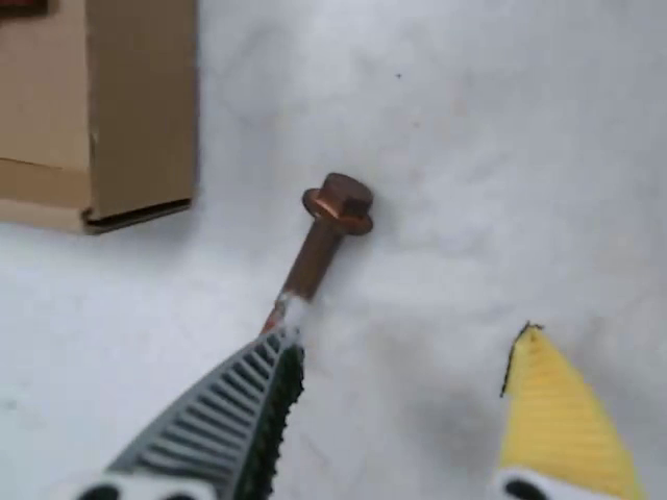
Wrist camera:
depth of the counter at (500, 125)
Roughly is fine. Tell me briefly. Maybe 12 cm.
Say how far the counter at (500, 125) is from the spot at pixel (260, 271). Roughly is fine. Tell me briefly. It's about 9 cm.
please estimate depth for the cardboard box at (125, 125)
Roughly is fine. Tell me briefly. It's roughly 12 cm from the lens.
